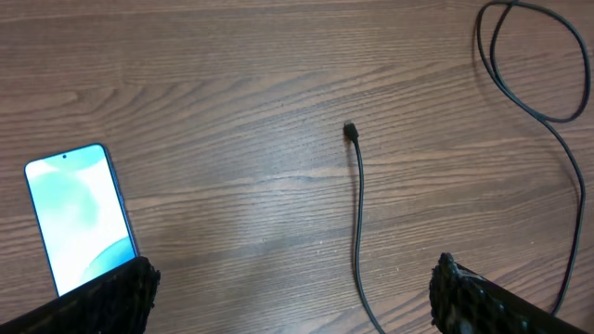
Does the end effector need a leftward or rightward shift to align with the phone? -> Left.
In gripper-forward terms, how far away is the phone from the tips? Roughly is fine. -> 158 millimeters.
